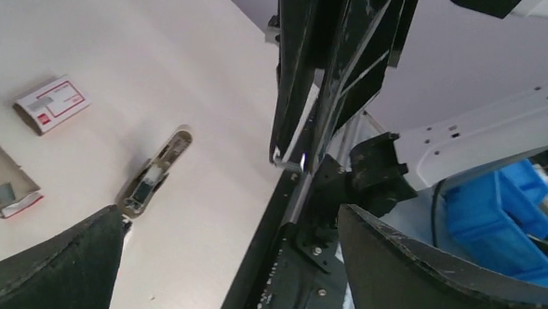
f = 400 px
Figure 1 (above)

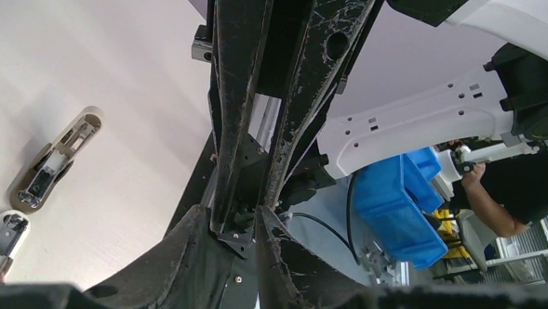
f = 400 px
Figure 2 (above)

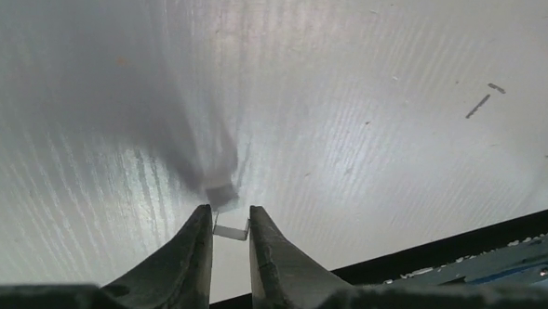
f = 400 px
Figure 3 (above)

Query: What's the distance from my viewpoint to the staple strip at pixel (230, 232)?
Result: Approximately 17.6 centimetres.
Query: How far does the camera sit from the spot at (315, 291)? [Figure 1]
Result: Approximately 50.9 centimetres.
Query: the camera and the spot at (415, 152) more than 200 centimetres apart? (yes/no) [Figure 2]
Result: No.
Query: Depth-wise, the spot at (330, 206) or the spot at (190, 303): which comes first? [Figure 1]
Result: The spot at (190, 303).
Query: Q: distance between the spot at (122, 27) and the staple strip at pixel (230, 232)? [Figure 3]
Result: Approximately 10.5 centimetres.
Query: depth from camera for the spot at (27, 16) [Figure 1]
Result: Approximately 42.3 centimetres.
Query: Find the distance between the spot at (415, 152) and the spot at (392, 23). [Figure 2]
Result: Approximately 46.4 centimetres.
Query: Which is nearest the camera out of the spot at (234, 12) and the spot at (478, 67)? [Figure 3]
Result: The spot at (234, 12).
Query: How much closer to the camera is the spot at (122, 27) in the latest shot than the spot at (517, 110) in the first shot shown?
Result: 34.4 centimetres.
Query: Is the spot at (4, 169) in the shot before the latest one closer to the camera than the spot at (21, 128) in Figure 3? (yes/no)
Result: No.
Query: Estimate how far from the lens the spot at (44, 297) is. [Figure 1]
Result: Approximately 8.1 centimetres.
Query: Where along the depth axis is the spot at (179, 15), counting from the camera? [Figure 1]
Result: Approximately 60.1 centimetres.
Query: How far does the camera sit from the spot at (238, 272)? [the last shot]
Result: Approximately 20.6 centimetres.
